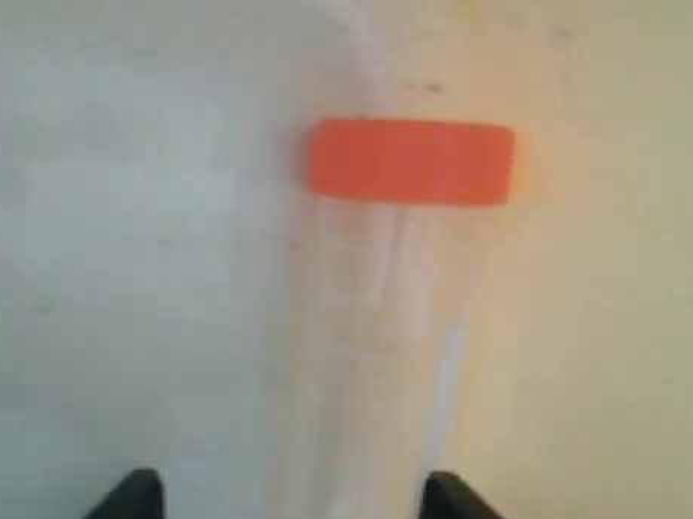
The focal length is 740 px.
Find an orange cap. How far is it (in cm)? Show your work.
Pixel: (363, 158)
Edge pixels: (308, 156), (510, 167)
Size in the image = sqrt((510 - 308)^2 + (167 - 156)^2) = 202 px
Real size: about 3.3 cm
Depth = focal length * real size / size in the image = 740 * 3.3 / 202 = 12.1 cm
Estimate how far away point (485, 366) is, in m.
0.137
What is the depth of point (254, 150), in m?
0.126
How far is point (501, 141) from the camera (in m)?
0.116
